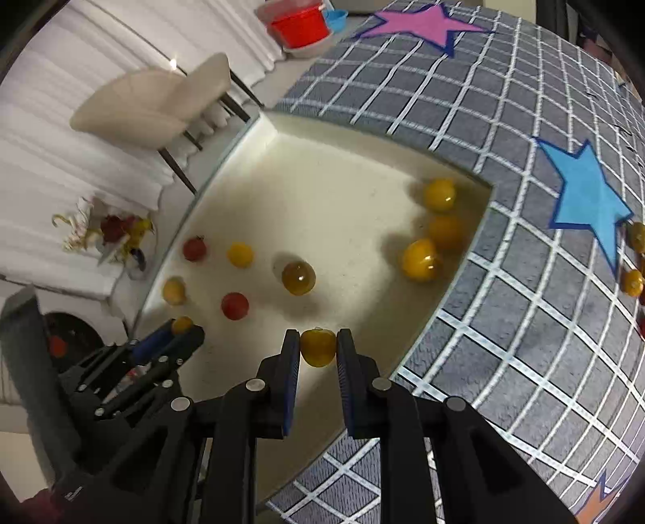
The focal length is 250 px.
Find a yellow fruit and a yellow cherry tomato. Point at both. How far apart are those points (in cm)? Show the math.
Yellow fruit: at (317, 342), depth ≈ 11.8 cm
Yellow cherry tomato: at (440, 193), depth ≈ 13.7 cm
Difference across the image ≈ 11.5 cm
Depth difference = 13.7 - 11.8 = 1.9 cm
Straight-line distance = sqrt(difference across the image^2 + depth difference^2) = sqrt(11.5^2 + 1.9^2) = 11.7 cm
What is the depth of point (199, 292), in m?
0.21
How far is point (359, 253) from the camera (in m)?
0.17
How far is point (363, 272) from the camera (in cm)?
16.3
